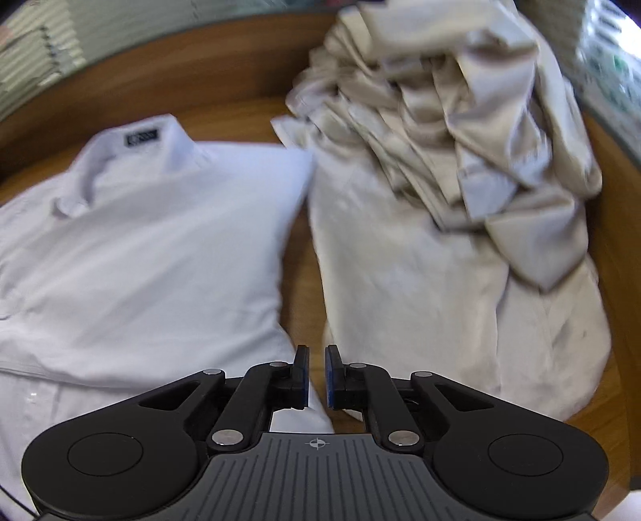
In camera coordinates, the shirt at (160, 249) has a depth of 0.219m.
From the viewpoint of this photo, the spot at (564, 202) is 0.196m away.
The 3D distance between the shirt at (160, 249) and the spot at (102, 380) comes to 0.115m.
